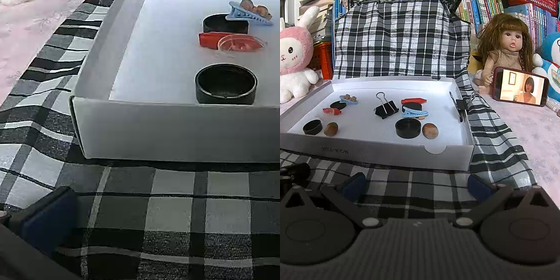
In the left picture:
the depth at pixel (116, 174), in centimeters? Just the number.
17

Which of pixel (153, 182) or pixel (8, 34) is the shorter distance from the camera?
pixel (153, 182)

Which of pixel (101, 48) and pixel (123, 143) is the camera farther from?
pixel (101, 48)

